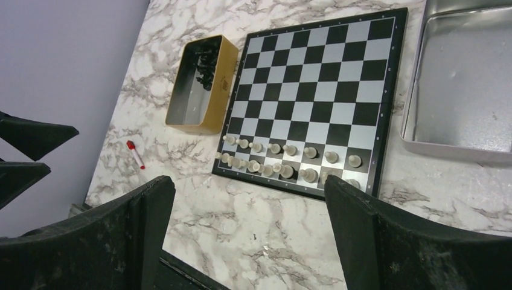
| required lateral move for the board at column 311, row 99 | Right |
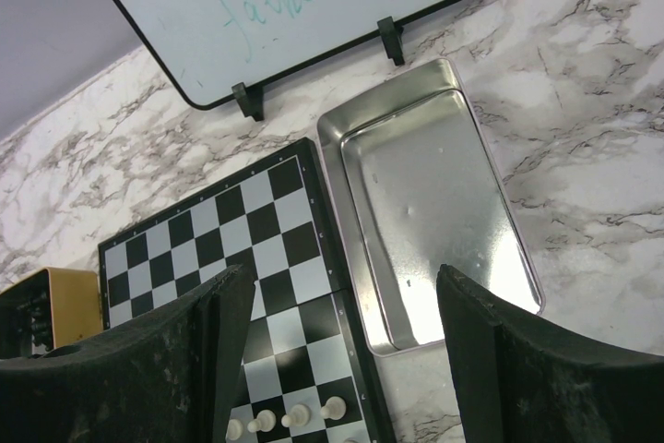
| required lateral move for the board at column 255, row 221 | Left |
